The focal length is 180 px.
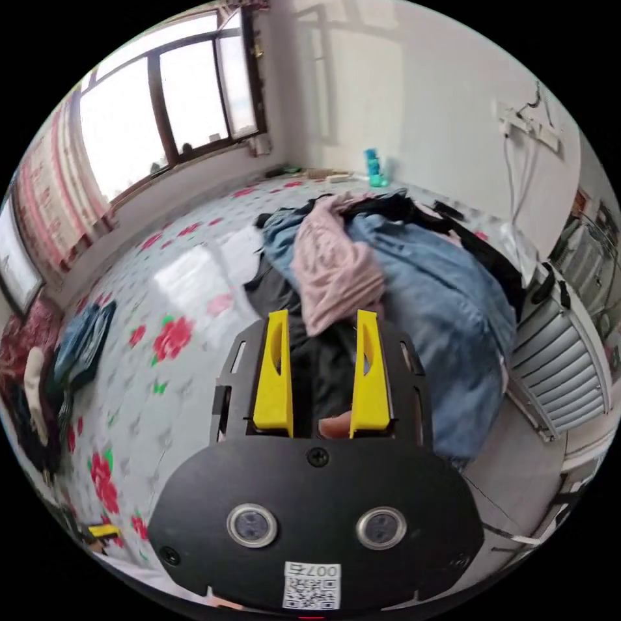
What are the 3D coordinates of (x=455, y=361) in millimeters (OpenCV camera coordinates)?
(220, 75, 218)

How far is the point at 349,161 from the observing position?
105.6 cm

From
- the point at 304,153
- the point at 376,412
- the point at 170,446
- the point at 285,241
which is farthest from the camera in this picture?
the point at 304,153

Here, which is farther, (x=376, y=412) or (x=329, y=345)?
(x=329, y=345)

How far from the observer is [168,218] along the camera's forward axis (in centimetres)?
113.9

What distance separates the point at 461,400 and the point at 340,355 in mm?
212

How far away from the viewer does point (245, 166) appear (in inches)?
51.31

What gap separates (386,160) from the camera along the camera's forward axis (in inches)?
32.90

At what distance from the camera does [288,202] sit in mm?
874

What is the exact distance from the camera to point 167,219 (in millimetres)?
1136

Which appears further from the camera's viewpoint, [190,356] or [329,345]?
[190,356]

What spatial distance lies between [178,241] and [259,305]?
30.41 inches

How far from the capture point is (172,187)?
1026 millimetres

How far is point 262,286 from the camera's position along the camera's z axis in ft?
1.507

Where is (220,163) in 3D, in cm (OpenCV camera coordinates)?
(-75.8, -126.0, 115.3)

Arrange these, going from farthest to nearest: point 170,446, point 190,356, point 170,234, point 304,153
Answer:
point 304,153 → point 170,234 → point 190,356 → point 170,446

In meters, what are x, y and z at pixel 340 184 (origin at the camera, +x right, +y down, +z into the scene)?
(0.197, -0.822, 1.028)

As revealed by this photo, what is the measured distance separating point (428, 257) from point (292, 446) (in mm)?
379

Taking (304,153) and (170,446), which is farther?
(304,153)

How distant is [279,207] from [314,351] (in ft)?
2.515

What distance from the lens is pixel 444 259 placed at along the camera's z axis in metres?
0.306

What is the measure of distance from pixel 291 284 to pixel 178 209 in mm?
1528

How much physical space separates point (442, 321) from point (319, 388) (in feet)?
0.701
